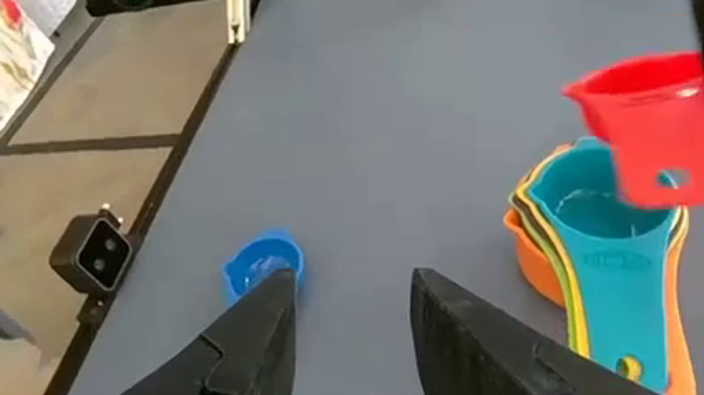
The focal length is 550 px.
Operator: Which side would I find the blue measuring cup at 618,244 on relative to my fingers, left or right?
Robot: right
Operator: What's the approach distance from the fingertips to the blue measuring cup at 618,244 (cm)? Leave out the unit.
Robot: 14.7
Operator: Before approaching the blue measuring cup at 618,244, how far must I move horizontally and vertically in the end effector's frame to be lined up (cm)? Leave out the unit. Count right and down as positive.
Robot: [14.1, 5.5]
